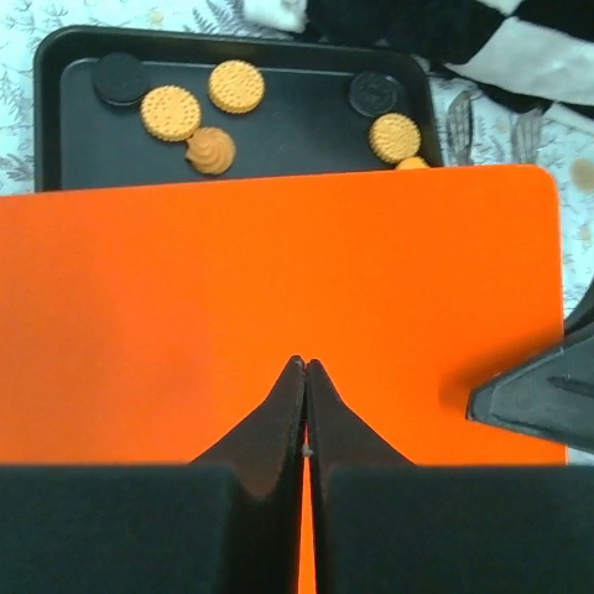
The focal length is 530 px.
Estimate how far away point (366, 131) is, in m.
0.501
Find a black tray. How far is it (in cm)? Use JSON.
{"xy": [300, 136], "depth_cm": 48.2}
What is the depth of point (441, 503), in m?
0.033
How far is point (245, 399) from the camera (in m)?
0.224
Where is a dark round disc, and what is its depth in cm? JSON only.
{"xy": [121, 79], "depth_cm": 44.4}
